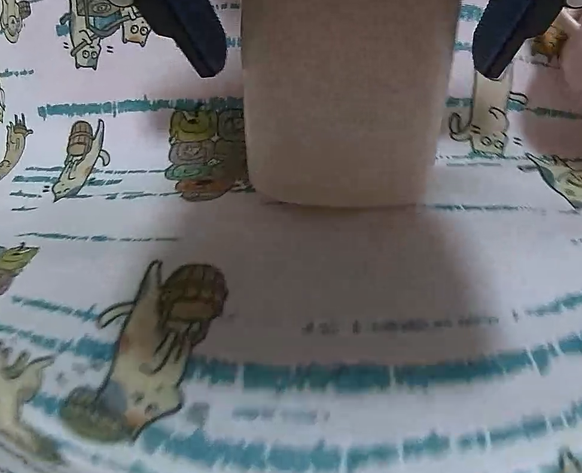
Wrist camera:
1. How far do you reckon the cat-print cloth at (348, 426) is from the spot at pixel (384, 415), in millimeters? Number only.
7
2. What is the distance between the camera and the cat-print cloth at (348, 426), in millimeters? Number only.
63
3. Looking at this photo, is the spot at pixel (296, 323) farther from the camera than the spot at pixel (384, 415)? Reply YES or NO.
YES.
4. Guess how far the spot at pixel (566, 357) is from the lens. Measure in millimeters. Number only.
62
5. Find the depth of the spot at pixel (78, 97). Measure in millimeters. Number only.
166
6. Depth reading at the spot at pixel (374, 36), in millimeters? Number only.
82
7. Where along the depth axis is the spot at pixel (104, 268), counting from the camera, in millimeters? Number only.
105
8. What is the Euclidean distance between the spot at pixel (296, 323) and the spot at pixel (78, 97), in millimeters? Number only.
170
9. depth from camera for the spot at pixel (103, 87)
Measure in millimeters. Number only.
162
